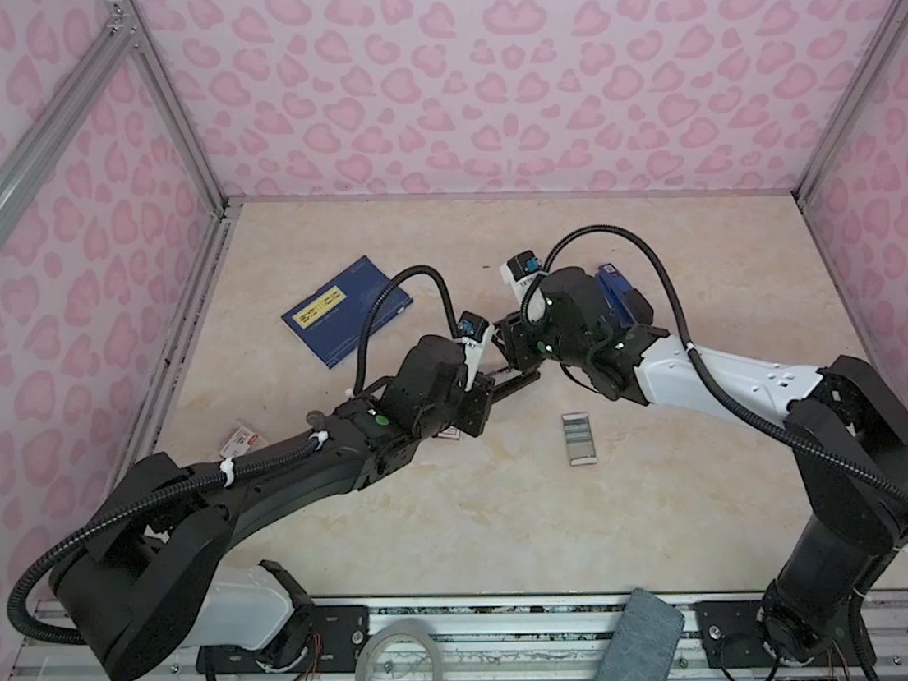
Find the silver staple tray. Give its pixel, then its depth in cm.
(578, 433), 91.5 cm
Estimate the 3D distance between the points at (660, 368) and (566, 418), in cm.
33.8
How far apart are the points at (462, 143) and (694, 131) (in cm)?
43.9
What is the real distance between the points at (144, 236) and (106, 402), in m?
0.271
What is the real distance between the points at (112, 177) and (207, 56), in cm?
25.1
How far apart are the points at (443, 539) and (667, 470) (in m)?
0.335
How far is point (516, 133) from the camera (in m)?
1.156
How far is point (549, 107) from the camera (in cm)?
110.9
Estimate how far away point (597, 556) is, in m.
0.812
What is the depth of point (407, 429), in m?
0.661
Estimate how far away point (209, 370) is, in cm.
99.5
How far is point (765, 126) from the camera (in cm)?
114.8
